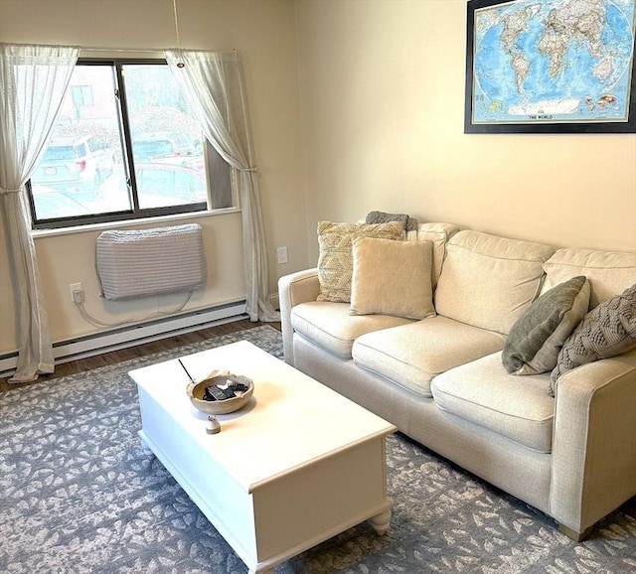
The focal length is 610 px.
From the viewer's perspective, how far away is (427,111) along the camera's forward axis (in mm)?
3713

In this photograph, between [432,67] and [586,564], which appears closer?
[586,564]

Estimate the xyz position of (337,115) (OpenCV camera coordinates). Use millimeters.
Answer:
(140, -1241, 4449)

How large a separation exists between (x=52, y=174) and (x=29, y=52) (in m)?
0.74

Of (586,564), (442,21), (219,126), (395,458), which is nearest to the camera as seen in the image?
(586,564)

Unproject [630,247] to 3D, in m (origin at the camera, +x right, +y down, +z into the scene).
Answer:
(1.45, -0.18, 2.85)

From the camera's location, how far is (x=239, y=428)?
2201 mm

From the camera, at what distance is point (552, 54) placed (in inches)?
116

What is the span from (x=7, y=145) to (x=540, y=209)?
308 cm

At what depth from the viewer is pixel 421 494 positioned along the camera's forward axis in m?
2.48

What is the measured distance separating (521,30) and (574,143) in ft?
2.08

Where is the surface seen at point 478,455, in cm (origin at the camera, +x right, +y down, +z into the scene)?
(64, 67, 243)

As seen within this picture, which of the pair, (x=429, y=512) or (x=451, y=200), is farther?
(x=451, y=200)

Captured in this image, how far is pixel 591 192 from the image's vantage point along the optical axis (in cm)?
295

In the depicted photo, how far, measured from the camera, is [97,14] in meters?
3.88

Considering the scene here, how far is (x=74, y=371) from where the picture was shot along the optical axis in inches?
154

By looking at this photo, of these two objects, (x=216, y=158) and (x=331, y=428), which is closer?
(x=331, y=428)

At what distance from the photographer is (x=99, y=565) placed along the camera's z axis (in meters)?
2.17

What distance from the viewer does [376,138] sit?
4.15 meters

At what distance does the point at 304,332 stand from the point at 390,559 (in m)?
1.50

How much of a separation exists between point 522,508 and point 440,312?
1.16 m

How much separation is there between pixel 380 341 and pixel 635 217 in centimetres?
129

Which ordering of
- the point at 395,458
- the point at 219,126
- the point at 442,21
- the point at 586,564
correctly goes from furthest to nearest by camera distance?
the point at 219,126 > the point at 442,21 > the point at 395,458 > the point at 586,564
